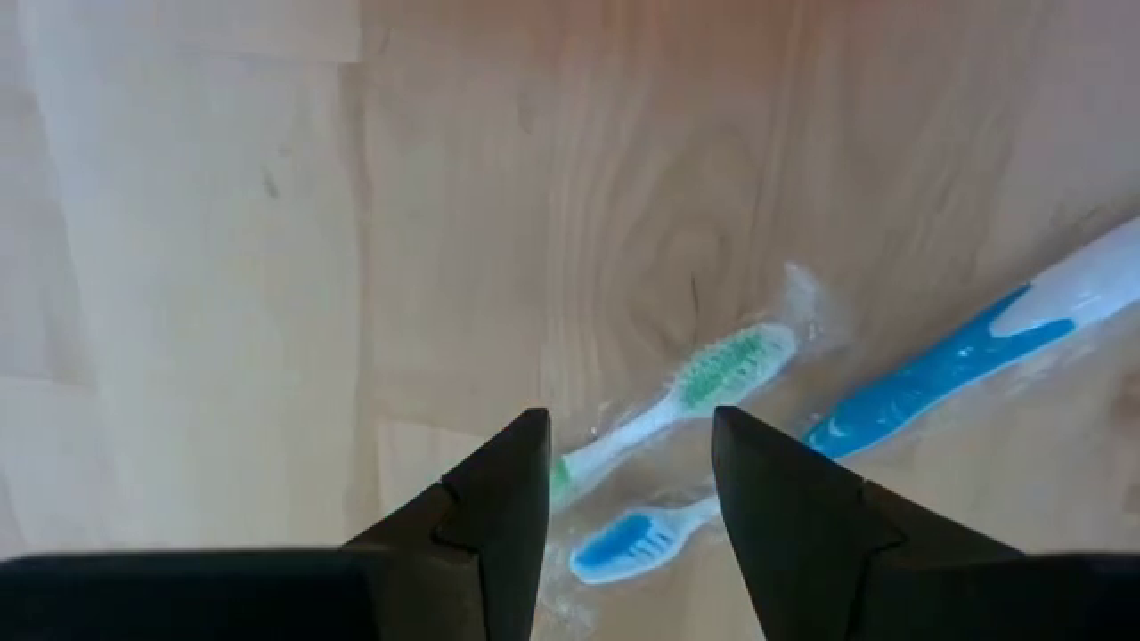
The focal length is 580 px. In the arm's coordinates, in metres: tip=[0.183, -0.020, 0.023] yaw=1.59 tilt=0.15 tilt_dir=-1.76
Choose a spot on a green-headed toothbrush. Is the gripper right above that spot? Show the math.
Green-headed toothbrush: at (686, 396)
Going straight down, the gripper lands at: (636, 358)
Error right in the image ~ 0.013 m
Error up in the image ~ -0.008 m
Image right, in the arm's axes = (cos(yaw), sin(yaw)) = (cos(1.59), sin(1.59)) = (-0.019, 1.000)
Image up, in the arm's axes = (-sin(yaw), cos(yaw)) = (-1.000, -0.019)
Move = error right * image right + error up * image up = 0.013 * (-0.019, 1.000) + (-0.008) * (-1.000, -0.019) = (0.008, 0.013) m
Target = tip + move = (0.183, -0.020) + (0.008, 0.013) = (0.191, -0.007) m
Length of the move = sqrt(0.008**2 + 0.013**2) = 0.015 m
Lined up (within 0.02 m)? 0.015 < 0.02, so yes
